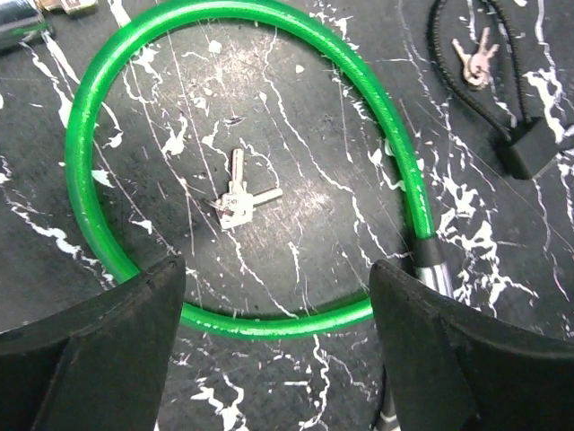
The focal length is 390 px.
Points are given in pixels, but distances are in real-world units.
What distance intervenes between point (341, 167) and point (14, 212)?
181mm

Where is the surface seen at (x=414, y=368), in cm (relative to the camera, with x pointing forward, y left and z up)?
(9.9, -3.3, -3.9)

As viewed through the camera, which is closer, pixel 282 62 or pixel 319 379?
pixel 282 62

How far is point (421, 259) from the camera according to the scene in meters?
0.26

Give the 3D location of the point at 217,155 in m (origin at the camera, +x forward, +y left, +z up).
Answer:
(0.218, 0.039, 0.033)

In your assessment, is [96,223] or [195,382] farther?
[195,382]

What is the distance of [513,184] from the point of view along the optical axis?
293 mm

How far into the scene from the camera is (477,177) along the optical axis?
11.04 inches

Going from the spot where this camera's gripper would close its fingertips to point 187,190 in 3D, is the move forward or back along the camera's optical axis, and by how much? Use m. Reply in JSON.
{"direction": "forward", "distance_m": 0.067}

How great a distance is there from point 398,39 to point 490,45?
0.236 ft

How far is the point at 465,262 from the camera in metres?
0.29

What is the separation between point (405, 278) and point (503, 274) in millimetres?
236

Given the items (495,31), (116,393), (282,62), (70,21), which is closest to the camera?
(116,393)

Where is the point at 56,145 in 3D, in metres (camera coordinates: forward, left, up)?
(0.192, 0.115, 0.035)

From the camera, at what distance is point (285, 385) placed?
10.35 inches

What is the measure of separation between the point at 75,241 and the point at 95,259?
0.55 inches

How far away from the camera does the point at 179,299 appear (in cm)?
14.3

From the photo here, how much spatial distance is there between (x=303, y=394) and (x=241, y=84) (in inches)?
8.18

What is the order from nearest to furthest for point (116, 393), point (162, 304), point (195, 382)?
point (116, 393)
point (162, 304)
point (195, 382)

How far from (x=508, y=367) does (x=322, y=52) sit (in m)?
0.20

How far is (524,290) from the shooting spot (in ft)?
1.05

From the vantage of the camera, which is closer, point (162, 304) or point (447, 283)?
point (162, 304)

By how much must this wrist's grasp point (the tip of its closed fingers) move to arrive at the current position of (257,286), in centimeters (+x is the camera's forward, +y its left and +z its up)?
(9.3, 1.4, -2.5)

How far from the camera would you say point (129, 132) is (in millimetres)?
201

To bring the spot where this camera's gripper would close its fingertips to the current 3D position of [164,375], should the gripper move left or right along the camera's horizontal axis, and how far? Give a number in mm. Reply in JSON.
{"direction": "left", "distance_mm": 35}

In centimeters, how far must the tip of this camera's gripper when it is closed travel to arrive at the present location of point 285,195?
9.2

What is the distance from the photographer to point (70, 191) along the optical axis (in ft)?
0.62
